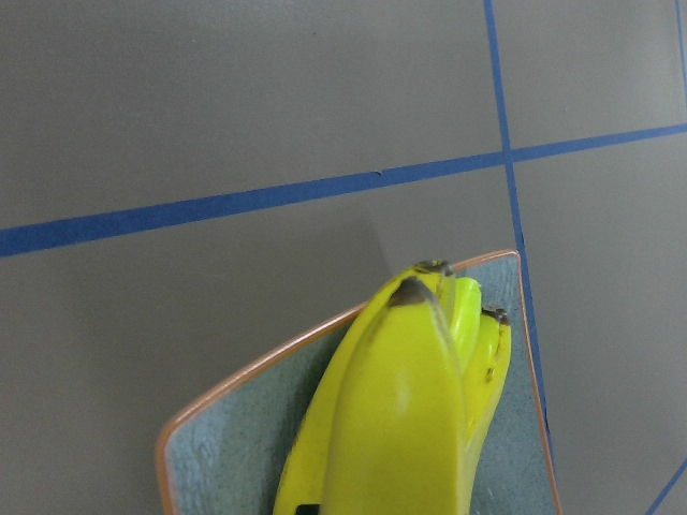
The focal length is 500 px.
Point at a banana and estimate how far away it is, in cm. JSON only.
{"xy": [397, 445], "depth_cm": 13.5}
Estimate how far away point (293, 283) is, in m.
0.26
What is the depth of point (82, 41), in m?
0.20
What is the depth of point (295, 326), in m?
0.26
